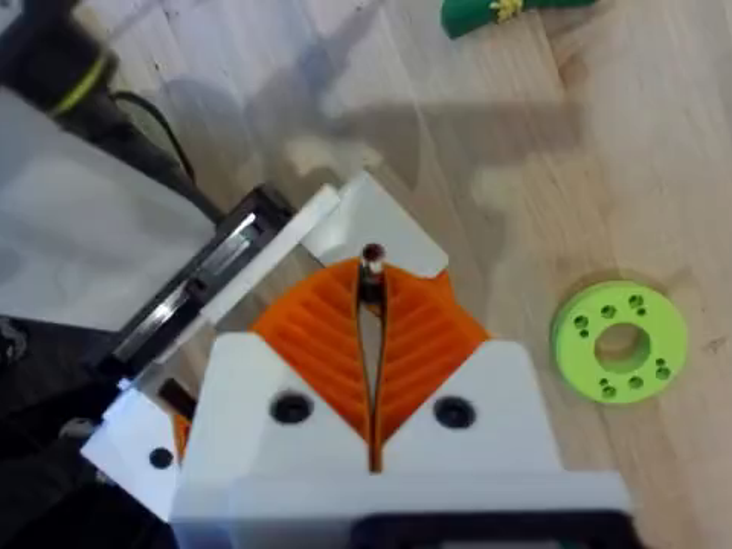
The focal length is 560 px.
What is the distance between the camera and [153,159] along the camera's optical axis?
22.1 cm

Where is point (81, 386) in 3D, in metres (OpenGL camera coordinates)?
(-0.721, -0.284, -1.406)

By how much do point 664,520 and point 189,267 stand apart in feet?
1.399

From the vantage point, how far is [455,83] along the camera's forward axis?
14.51 inches

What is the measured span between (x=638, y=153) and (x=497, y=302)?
13.7cm

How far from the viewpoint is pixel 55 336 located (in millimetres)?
1371

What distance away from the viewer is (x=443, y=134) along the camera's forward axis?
37.7cm

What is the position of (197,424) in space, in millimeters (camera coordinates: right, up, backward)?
(-41, -36, -135)

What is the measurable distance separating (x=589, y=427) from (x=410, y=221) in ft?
0.930

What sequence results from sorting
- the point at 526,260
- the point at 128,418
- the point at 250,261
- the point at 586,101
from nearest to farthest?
the point at 250,261 < the point at 128,418 < the point at 586,101 < the point at 526,260

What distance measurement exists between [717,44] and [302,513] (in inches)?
15.35

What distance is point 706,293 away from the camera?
15.51 inches

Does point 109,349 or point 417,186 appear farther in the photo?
point 417,186

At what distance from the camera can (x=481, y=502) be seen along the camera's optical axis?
11.0 centimetres

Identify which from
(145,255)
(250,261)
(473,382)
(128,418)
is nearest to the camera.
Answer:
(473,382)

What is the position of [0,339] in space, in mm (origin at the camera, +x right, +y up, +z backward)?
(-890, -158, -1345)

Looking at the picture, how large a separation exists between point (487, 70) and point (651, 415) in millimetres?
279

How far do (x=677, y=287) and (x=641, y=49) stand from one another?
16.3cm

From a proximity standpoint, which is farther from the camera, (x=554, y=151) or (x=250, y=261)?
(x=554, y=151)

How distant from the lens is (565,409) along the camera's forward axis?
1.388 feet

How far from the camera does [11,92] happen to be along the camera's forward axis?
11.0 cm

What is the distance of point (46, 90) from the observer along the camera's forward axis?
111 mm
